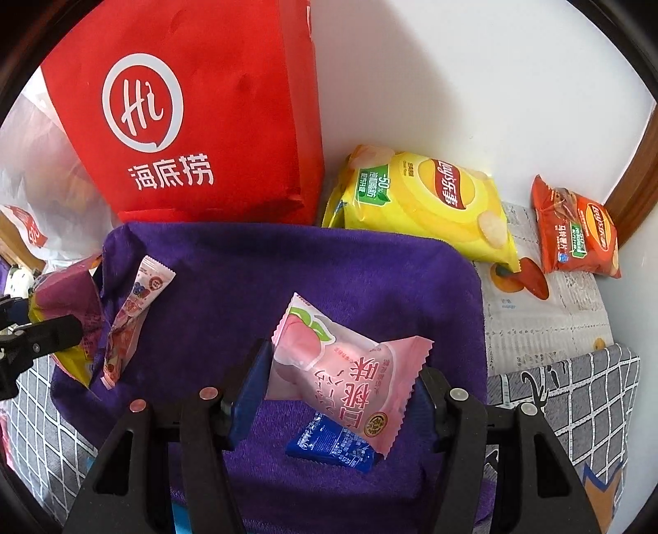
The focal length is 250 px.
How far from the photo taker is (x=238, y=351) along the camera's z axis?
0.551ft

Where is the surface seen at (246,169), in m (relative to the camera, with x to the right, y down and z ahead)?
(-0.059, -0.074, 0.151)

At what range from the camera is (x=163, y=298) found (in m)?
0.190

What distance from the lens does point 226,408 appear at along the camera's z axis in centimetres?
6.8

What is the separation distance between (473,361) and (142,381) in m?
0.243

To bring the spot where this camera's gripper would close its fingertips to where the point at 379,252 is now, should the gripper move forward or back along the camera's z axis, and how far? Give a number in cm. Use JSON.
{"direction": "forward", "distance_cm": 5.6}

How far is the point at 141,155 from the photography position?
0.137 meters

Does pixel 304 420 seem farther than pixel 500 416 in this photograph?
Yes

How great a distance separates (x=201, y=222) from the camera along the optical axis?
0.195 m

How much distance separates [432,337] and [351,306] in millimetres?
62

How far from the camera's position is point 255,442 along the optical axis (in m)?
0.133

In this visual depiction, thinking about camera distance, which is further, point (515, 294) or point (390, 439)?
point (515, 294)

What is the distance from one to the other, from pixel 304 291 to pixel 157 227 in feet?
0.529

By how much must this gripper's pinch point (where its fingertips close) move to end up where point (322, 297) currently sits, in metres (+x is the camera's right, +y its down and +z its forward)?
(-0.010, -0.024, 0.058)

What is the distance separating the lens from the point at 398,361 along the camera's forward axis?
0.094 meters

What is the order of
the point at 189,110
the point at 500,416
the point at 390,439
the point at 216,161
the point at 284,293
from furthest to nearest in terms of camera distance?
1. the point at 284,293
2. the point at 216,161
3. the point at 189,110
4. the point at 390,439
5. the point at 500,416

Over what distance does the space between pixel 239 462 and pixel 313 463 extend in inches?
1.92

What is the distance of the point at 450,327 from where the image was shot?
0.506ft

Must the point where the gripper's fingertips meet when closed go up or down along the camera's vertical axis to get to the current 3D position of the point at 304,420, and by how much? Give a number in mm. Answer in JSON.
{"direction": "down", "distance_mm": 52}

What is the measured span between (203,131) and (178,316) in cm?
14.6

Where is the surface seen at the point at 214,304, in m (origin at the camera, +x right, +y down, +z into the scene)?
(-0.096, 0.020, 0.188)

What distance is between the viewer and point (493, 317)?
183 millimetres

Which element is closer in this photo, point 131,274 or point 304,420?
point 304,420

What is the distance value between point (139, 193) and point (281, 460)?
0.247m

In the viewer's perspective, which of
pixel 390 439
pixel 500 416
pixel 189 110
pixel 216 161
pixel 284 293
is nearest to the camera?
pixel 500 416

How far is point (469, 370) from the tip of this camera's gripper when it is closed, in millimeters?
82

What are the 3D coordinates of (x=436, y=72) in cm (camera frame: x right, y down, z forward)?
(9.3, -18.9, 15.9)
